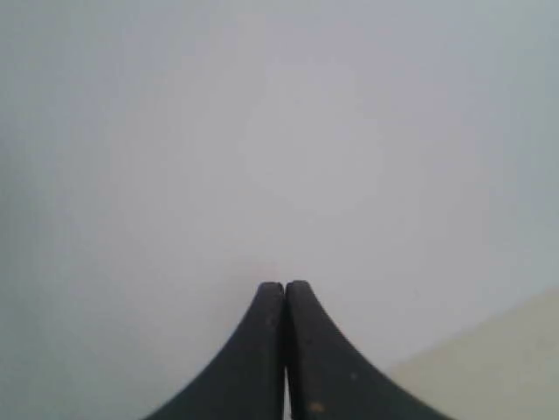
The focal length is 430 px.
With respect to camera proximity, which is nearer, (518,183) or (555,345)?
(555,345)

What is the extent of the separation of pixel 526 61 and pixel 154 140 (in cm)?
51.4

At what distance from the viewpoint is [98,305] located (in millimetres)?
571

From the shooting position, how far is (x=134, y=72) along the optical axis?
53.7cm

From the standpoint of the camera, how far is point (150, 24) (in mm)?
532

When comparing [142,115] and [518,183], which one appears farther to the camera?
[518,183]

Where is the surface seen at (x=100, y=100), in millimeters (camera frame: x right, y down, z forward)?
(-219, -114, 537)

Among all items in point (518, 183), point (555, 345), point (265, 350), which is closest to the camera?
point (265, 350)

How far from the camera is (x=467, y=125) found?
599 mm

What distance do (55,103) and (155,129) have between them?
0.120 m

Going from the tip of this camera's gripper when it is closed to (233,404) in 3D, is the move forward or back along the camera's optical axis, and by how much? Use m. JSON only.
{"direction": "back", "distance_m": 0.056}

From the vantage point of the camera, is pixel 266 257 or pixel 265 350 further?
pixel 266 257

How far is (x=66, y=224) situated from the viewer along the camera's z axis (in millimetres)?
553

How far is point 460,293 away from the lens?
2.067ft

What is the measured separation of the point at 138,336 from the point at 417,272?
0.395 metres

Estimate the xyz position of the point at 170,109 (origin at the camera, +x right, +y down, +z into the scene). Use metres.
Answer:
(-0.136, -0.104, 0.548)

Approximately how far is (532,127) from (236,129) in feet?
1.360

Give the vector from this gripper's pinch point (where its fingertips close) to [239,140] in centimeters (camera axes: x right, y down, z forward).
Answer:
(-5.2, -10.1, 44.5)

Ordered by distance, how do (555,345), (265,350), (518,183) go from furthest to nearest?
(518,183) → (555,345) → (265,350)

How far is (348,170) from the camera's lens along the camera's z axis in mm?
589

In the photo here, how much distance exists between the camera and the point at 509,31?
0.589 m

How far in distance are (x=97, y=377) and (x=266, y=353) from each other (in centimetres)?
59.6

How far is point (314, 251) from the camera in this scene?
23.53 inches

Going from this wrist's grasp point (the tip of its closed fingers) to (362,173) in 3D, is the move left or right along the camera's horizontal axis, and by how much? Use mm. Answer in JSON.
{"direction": "right", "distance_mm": 114}

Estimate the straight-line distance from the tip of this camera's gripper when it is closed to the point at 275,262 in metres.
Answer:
0.477

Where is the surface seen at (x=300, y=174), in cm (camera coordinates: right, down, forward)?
(3.1, -2.4, 58.2)

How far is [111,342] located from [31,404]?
13.5 centimetres
